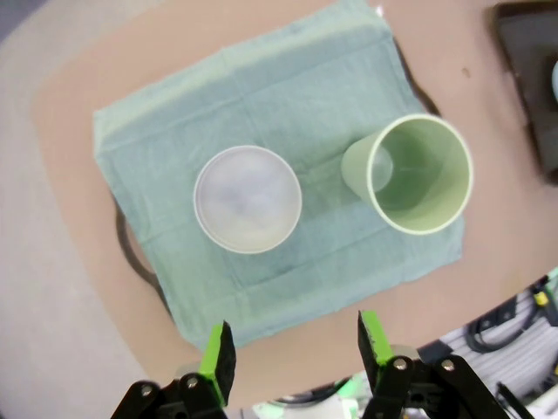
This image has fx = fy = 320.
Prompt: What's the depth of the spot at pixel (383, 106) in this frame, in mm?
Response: 350

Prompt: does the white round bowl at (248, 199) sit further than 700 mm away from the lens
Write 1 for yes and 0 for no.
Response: 0

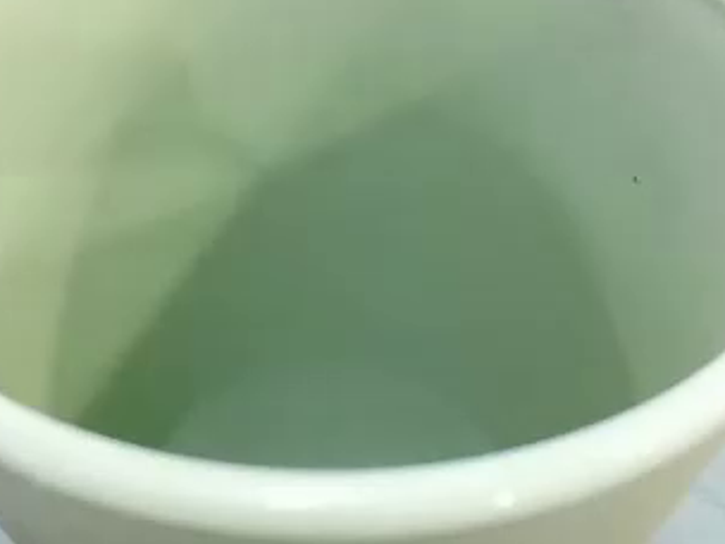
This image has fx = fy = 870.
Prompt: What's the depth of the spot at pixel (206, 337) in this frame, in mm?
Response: 140

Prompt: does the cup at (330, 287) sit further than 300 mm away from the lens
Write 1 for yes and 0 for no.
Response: 0

